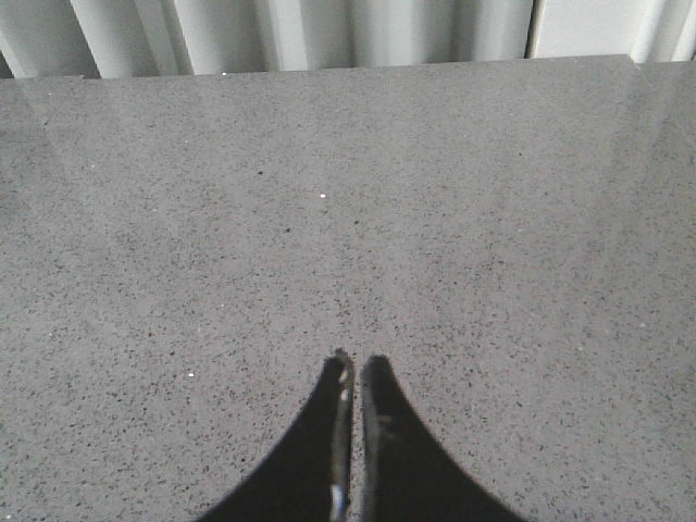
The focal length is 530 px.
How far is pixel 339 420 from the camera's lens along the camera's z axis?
87 millimetres

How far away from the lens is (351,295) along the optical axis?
1.331ft

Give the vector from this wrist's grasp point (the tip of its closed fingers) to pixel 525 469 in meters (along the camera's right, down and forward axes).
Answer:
(0.098, 0.093, 0.188)

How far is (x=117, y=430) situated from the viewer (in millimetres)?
339

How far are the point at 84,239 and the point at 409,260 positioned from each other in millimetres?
284

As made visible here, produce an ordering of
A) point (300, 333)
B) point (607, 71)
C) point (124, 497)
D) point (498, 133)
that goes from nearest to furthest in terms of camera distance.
point (124, 497)
point (300, 333)
point (498, 133)
point (607, 71)

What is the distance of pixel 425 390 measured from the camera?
13.57 inches

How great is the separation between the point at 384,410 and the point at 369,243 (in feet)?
1.174

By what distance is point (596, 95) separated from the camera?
58.3 cm

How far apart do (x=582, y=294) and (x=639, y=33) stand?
394 millimetres

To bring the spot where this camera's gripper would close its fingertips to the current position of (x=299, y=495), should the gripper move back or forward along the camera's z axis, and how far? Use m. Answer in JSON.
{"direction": "back", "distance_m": 0.050}

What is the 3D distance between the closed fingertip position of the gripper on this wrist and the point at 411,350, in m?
0.256

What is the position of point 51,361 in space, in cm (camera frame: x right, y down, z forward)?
(-21.2, 7.9, 37.9)

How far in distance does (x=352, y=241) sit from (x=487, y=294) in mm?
118

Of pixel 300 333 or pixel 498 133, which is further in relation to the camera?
pixel 498 133

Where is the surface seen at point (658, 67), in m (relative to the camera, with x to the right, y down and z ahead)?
(0.352, -0.208, 0.616)

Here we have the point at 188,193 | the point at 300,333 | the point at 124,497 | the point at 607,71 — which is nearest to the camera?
the point at 124,497

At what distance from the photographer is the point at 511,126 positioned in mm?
554

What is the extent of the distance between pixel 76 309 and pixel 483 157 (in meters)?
0.381

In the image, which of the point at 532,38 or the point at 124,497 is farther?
the point at 532,38

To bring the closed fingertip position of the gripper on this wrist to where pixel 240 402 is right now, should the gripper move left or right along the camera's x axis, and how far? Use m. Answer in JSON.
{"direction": "left", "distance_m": 0.073}

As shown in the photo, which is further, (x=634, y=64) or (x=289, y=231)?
(x=634, y=64)

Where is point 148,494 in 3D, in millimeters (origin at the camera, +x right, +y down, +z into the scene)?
(-117, 141, 309)

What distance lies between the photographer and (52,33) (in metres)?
0.676

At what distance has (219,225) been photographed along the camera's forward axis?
0.472 metres

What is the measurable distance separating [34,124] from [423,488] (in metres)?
0.686

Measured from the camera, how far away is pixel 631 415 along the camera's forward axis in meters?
0.323
